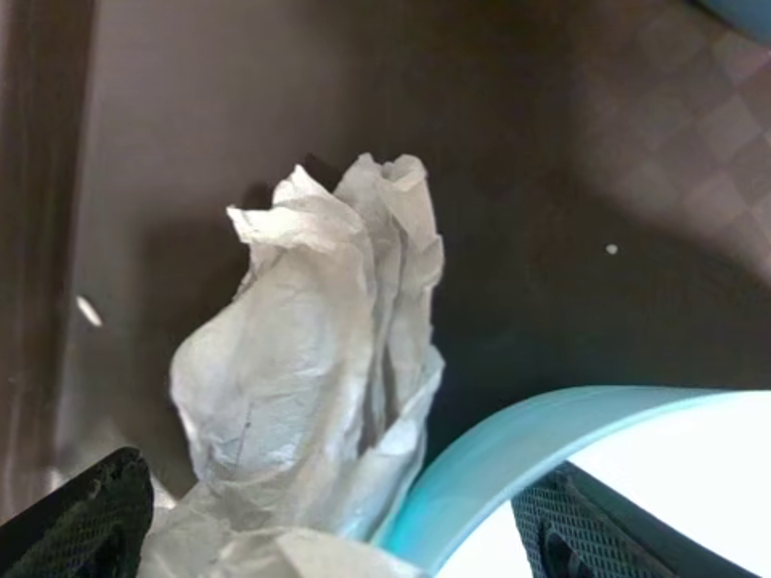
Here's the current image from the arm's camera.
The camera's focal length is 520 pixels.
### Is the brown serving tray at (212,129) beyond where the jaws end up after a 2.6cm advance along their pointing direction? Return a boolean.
True

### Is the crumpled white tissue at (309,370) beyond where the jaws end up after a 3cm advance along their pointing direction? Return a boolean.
False

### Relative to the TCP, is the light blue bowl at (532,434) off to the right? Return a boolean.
True

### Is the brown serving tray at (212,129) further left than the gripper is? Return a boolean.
True

